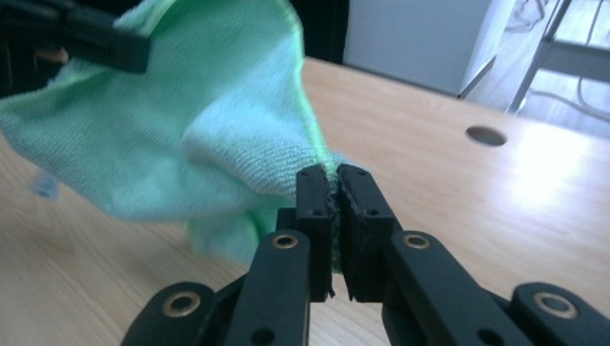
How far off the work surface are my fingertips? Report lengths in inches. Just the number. 6.1
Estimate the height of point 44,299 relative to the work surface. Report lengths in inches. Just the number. 0.0
